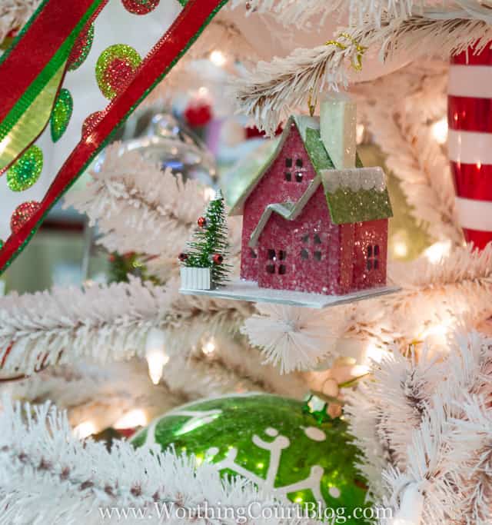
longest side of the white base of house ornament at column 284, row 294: 9 centimetres.
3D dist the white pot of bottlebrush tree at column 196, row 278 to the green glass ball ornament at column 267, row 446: 9 centimetres.
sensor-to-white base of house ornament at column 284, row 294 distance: 48 centimetres.
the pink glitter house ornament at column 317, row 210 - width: 8 centimetres.
